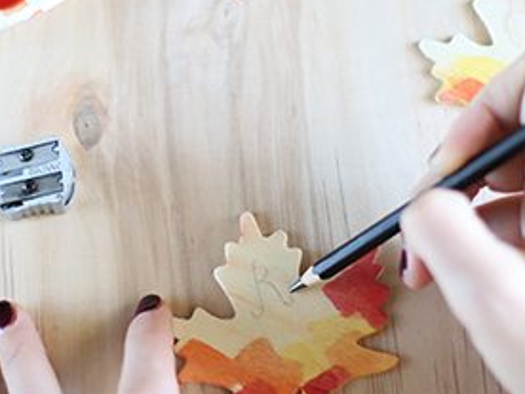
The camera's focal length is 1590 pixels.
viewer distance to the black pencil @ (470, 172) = 53.4 centimetres
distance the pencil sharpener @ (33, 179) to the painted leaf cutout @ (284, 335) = 11.1 centimetres
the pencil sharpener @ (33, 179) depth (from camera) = 59.9 centimetres
